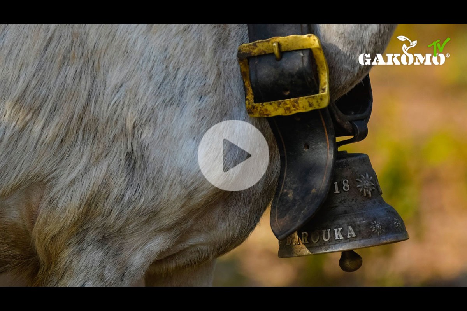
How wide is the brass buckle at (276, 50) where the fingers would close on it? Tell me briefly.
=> The brass buckle at (276, 50): about 0.109 metres.
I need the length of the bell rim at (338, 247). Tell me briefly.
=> Roughly 0.151 metres.
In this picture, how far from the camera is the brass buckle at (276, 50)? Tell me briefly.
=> Estimated at 0.839 metres.
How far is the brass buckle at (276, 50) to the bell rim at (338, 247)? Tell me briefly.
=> About 0.233 metres apart.
